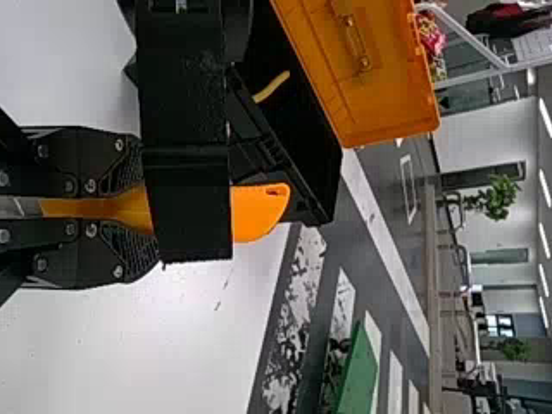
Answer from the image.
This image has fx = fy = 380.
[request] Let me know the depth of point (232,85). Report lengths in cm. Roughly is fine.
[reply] 43
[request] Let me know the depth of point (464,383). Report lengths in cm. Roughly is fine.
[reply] 633
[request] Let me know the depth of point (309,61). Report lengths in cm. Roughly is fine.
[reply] 63
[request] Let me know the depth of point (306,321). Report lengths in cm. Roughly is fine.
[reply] 240
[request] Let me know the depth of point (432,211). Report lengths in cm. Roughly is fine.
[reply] 771
